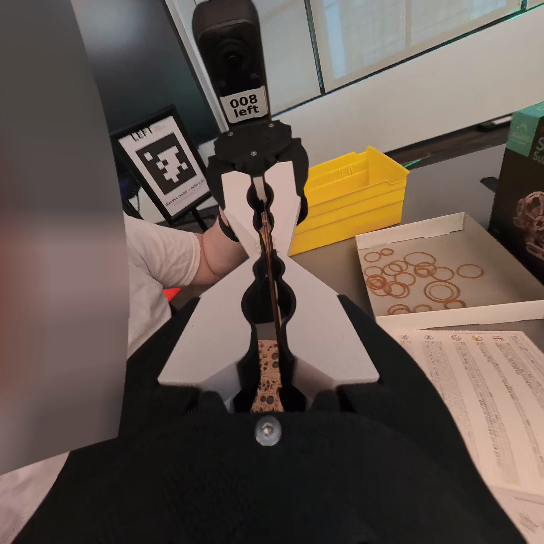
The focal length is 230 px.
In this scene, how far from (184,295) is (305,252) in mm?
407

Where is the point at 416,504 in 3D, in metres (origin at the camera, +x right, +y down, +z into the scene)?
(0.026, 0.041, 0.040)

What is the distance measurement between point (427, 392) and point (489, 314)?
278mm

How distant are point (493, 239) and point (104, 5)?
5.365 feet

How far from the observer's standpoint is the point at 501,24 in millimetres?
1797

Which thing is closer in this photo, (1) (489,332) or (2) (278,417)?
(2) (278,417)

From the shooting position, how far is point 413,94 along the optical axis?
2135mm

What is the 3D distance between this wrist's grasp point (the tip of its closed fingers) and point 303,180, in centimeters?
7.3

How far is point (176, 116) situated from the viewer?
30.26 inches

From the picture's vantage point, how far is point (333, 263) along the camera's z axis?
0.44 m

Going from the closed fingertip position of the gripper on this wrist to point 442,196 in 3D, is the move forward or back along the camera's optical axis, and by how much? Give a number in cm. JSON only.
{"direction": "forward", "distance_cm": 31.1}

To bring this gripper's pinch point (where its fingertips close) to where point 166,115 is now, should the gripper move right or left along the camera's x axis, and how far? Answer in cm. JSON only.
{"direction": "left", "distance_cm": 34.3}

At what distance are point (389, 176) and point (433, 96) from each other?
8.332ft

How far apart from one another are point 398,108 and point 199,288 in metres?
2.69

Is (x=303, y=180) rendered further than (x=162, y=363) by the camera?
Yes

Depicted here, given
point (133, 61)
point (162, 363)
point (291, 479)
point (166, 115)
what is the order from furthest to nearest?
point (133, 61) > point (166, 115) > point (162, 363) > point (291, 479)

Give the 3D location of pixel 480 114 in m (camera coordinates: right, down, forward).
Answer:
(1.962, -1.478, 2.143)

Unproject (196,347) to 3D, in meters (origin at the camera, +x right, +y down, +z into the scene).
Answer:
(-0.024, 0.024, 0.074)

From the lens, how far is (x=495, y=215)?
12.93 inches

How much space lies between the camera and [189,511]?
0.131 ft

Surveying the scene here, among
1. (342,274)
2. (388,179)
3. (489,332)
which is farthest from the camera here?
(388,179)

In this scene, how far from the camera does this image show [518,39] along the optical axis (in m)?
1.83

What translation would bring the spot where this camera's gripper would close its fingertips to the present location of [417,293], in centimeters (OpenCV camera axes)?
(20.9, 4.3, 17.1)

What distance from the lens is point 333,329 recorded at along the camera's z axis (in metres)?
0.08

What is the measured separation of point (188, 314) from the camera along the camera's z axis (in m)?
0.09

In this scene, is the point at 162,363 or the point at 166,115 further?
the point at 166,115

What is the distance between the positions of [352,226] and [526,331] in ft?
0.92
